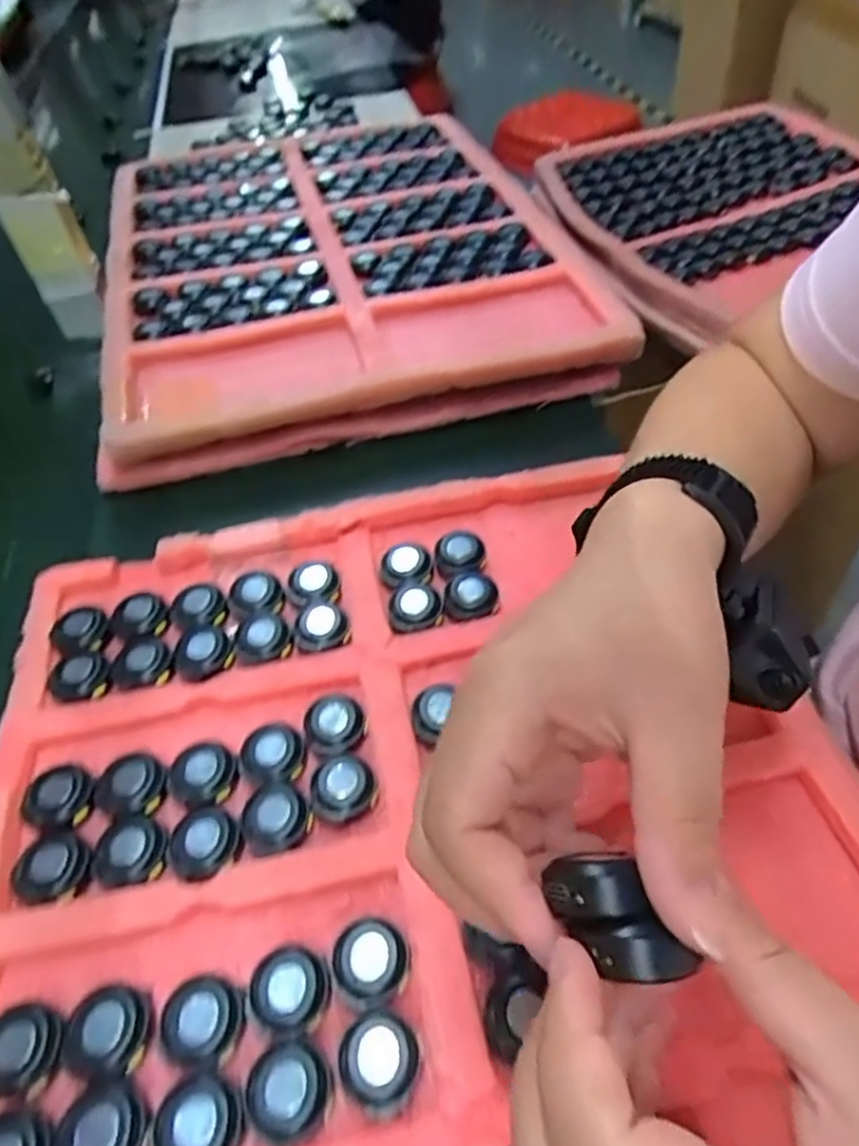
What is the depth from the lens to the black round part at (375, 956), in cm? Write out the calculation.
Edge pixels: (370, 918), (370, 1006)
True size across the line of sight ≈ 3.3 cm
Size in pixels = 1006 - 918 = 88 px
Focal length ≈ 690 px
Depth = focal length × true size / size in pixels = 690 × 3.3 / 88 = 25.9 cm
